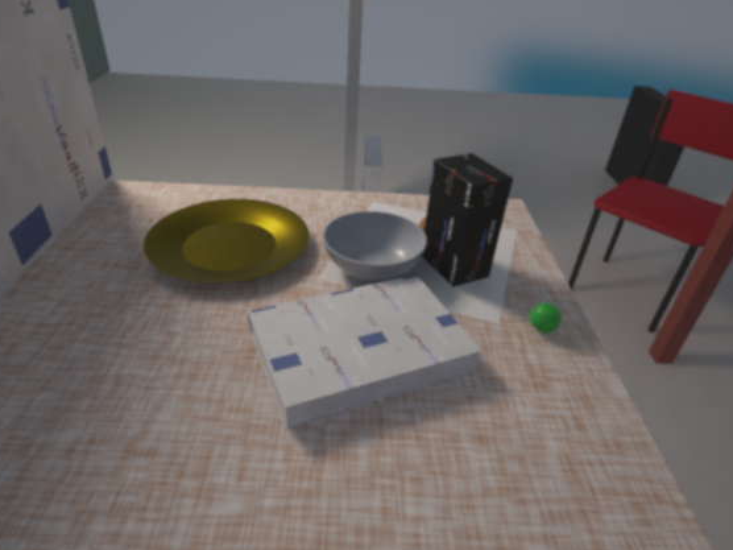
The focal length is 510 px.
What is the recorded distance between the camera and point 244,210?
2.920 ft

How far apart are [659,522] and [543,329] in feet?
0.836

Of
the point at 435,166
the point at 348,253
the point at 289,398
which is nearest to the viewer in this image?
the point at 289,398

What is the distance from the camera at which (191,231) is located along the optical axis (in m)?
0.837

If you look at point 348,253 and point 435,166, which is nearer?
point 435,166

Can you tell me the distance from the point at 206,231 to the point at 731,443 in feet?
6.053

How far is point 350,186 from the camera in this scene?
83.53 inches

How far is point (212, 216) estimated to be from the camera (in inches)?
34.34

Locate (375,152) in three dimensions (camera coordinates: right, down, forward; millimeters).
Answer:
(42, -609, 2520)

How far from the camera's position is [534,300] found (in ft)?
2.439

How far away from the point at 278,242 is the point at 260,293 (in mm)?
132

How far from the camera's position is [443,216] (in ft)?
2.422

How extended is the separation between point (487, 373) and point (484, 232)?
0.689 ft

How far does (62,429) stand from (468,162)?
595 millimetres

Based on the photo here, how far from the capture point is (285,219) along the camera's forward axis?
2.843 feet

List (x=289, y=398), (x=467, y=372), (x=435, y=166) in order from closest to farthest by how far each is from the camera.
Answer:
1. (x=289, y=398)
2. (x=467, y=372)
3. (x=435, y=166)

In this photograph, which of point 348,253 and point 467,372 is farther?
point 348,253

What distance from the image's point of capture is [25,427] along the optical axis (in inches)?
20.33

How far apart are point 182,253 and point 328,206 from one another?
0.938 ft

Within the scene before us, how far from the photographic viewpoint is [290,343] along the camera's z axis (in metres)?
0.590

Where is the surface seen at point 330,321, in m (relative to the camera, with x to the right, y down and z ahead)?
(-0.045, 0.057, 0.627)

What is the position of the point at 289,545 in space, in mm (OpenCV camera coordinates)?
(-67, 234, 435)
